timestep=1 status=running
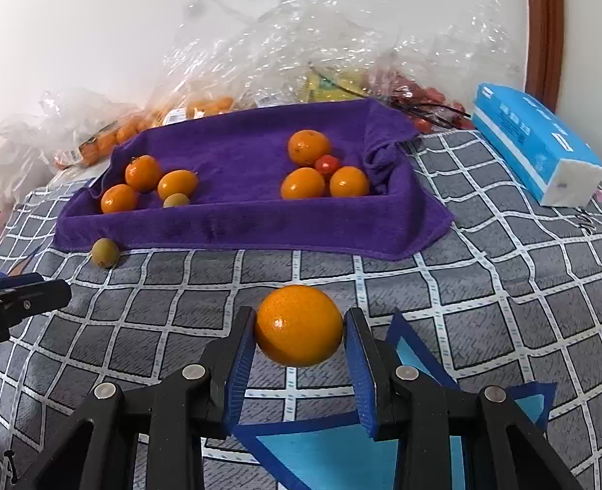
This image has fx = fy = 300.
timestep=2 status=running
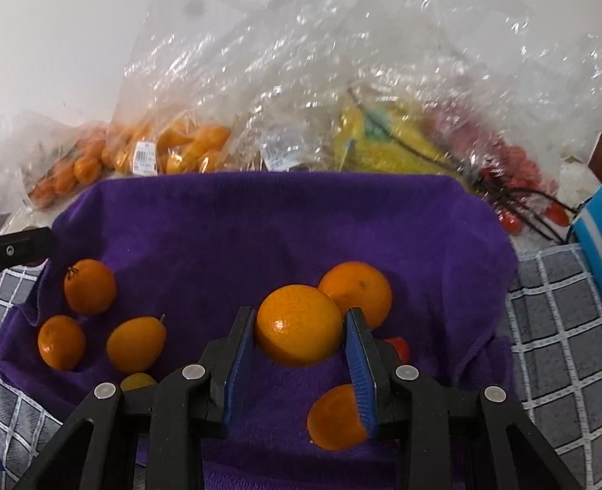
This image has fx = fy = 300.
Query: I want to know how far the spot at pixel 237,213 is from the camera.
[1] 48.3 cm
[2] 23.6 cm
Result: [2]
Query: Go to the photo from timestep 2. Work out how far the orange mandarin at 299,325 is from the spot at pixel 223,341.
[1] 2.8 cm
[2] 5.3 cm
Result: [1]
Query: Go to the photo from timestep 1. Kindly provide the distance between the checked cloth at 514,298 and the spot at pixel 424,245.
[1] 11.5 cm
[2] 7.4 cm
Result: [2]
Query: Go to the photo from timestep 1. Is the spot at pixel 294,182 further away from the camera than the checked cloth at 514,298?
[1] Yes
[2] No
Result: [1]
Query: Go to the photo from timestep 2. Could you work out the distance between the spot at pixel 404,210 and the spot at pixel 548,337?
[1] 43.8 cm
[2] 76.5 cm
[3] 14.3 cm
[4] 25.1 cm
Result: [3]
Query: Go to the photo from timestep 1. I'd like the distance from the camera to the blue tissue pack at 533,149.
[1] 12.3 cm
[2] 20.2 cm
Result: [2]
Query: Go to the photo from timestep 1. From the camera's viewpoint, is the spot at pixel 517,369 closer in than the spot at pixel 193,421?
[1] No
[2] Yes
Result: [1]
